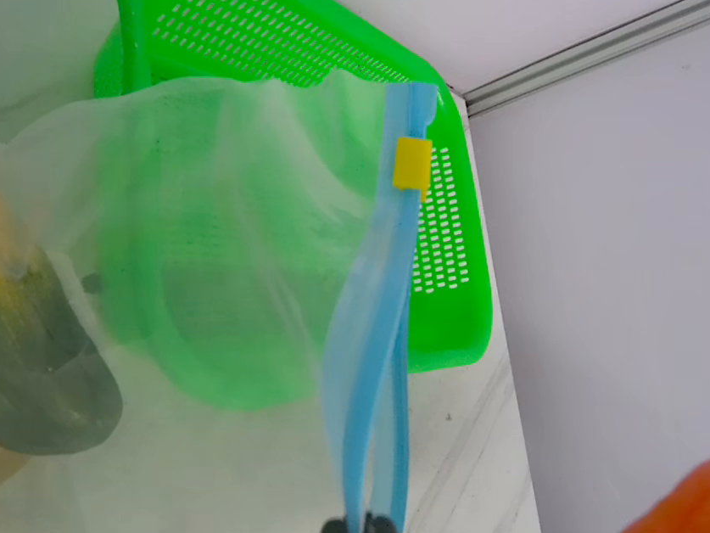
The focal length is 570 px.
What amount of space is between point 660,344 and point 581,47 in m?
0.392

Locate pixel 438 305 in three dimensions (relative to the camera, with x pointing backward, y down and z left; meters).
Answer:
(-0.538, 0.033, -0.078)

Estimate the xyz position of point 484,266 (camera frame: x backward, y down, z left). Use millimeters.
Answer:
(-554, -2, -125)

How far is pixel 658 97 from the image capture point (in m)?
0.749

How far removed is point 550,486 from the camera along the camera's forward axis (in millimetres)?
836

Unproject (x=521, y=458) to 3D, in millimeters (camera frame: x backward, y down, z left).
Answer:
(-762, 233, -217)

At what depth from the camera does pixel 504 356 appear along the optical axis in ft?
2.573

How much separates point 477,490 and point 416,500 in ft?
0.416

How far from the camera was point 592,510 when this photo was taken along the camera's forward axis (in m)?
0.801

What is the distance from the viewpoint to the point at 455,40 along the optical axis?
727mm

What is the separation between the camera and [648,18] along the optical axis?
731mm

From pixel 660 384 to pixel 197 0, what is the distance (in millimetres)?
701

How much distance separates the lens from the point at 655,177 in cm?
75.3

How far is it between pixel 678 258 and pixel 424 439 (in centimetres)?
41.5

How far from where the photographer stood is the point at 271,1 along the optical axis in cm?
38.9

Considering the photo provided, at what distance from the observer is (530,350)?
2.800 ft

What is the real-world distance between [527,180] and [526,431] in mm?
348
